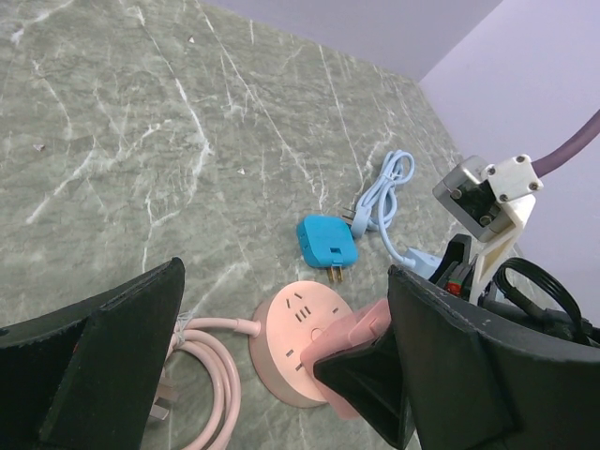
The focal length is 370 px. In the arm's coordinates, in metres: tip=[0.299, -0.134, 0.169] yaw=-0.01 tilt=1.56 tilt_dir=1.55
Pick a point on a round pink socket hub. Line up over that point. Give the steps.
Round pink socket hub: pixel (294, 318)
Where the gripper would land: (166, 369)
Offset right in the picture ~ 0.087 m
Offset up in the picture ~ 0.050 m
Picture right, in the arm's axes = (cos(yaw), sin(yaw)) = (cos(-0.01), sin(-0.01)) = (1.000, -0.010)
Picture up, in the arm's axes = (-sin(yaw), cos(yaw)) = (0.010, 1.000)
Move = offset right * picture right + offset up * picture up = 0.087 * (1.000, -0.010) + 0.050 * (0.010, 1.000) = (0.087, 0.049) m
Goal = tip + move = (0.299, -0.134) + (0.087, 0.049) = (0.386, -0.085) m
Distance to move = sqrt(0.087**2 + 0.049**2) = 0.100 m
Lined up before moving (within 0.02 m)? 0.100 >= 0.02, so no
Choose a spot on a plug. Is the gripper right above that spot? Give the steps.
Plug: pixel (325, 241)
Where the gripper would land: (166, 369)
Offset right in the picture ~ 0.128 m
Offset up in the picture ~ 0.150 m
Picture right, in the arm's axes = (cos(yaw), sin(yaw)) = (cos(-0.01), sin(-0.01)) = (1.000, -0.010)
Picture up, in the arm's axes = (-sin(yaw), cos(yaw)) = (0.010, 1.000)
Move = offset right * picture right + offset up * picture up = 0.128 * (1.000, -0.010) + 0.150 * (0.010, 1.000) = (0.130, 0.149) m
Goal = tip + move = (0.299, -0.134) + (0.130, 0.149) = (0.429, 0.015) m
Distance to move = sqrt(0.130**2 + 0.149**2) = 0.198 m
Lined up (within 0.02 m)? 0.198 >= 0.02, so no
